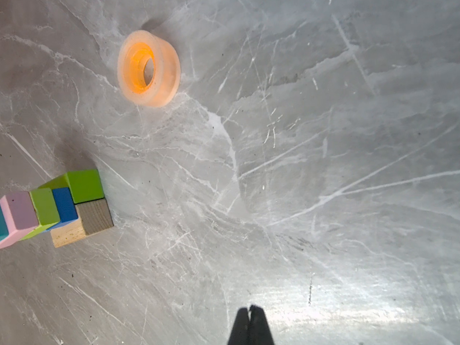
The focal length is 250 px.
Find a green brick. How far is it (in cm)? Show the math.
Position in the image: (82, 181)
Endpoints: (68, 172), (74, 203)
Apparent size = sqrt((74 - 68)**2 + (203 - 172)**2) = 32 px
Physical size ~ 2.9 cm
Depth = focal length * physical size / apparent size = 250 * 2.9 / 32 = 22.7 cm
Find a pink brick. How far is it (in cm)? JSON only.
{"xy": [16, 205], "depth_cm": 19.7}
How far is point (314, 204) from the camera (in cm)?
16.2
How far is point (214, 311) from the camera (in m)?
0.211
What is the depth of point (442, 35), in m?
0.124
